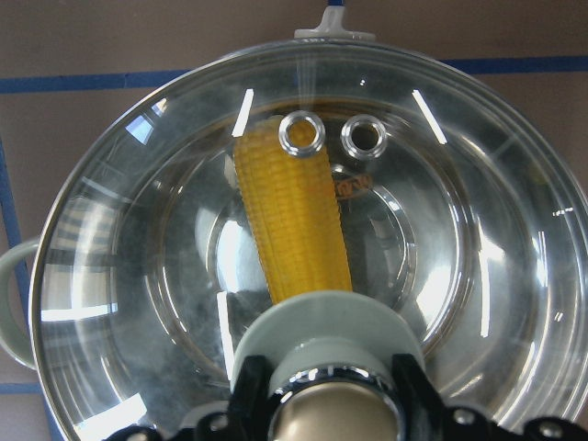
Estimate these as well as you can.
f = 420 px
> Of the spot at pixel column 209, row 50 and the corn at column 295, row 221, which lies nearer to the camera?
the corn at column 295, row 221
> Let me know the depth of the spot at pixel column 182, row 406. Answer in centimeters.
around 22.9 centimeters
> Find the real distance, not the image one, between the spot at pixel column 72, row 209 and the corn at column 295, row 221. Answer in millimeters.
around 99 millimeters
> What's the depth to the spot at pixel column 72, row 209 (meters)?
around 0.171 meters
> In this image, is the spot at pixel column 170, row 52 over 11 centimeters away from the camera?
yes
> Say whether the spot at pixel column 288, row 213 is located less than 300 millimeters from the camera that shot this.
yes
